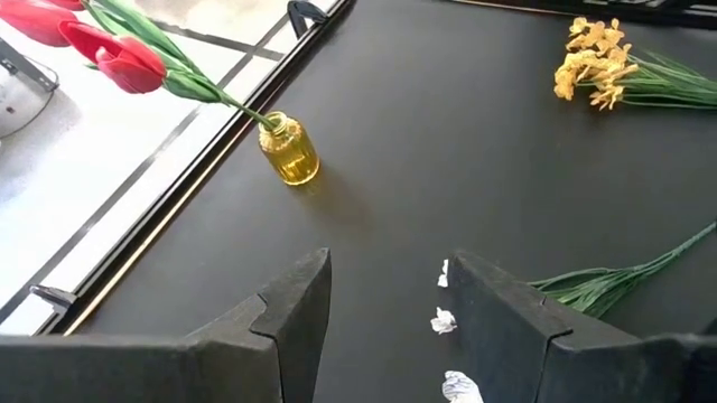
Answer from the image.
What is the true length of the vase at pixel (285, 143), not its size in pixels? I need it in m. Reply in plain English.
around 0.102 meters
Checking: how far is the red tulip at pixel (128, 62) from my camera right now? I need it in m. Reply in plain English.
About 0.209 meters from the camera.
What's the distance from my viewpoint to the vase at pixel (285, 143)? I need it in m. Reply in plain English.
Looks like 0.445 meters.
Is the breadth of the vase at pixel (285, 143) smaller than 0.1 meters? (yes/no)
yes
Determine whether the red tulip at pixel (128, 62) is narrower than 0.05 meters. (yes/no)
yes
